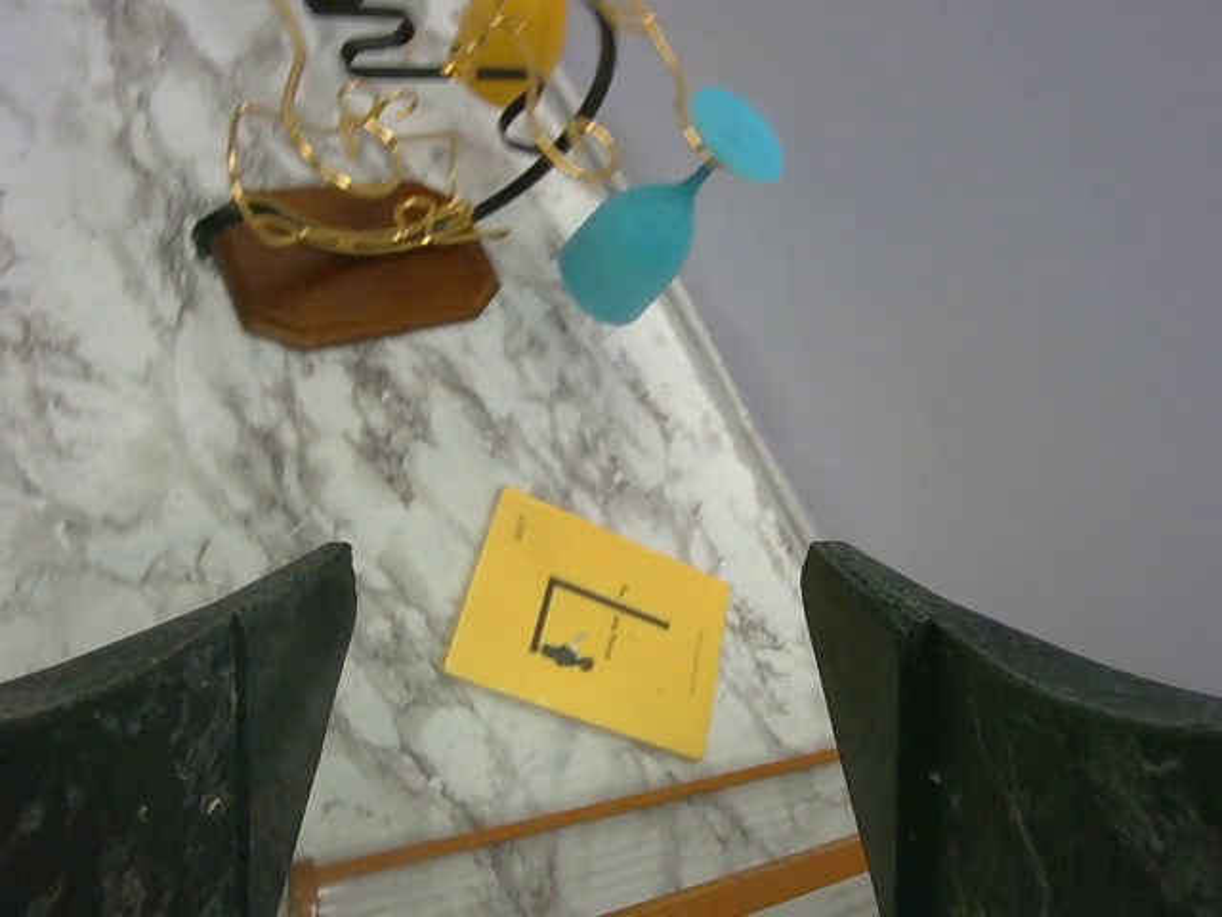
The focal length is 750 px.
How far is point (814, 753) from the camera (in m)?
0.62
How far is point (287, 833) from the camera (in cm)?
11.5
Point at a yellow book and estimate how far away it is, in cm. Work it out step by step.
Position in the image: (587, 625)
Endpoints: (571, 714), (630, 541)
Apparent span = √((630 - 571)² + (714 - 541)²) = 183 px
Real span ≈ 14.4 cm
Distance = focal length · real span / apparent span = 750 · 14.4 / 183 = 59.0 cm
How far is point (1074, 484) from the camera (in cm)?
54.7
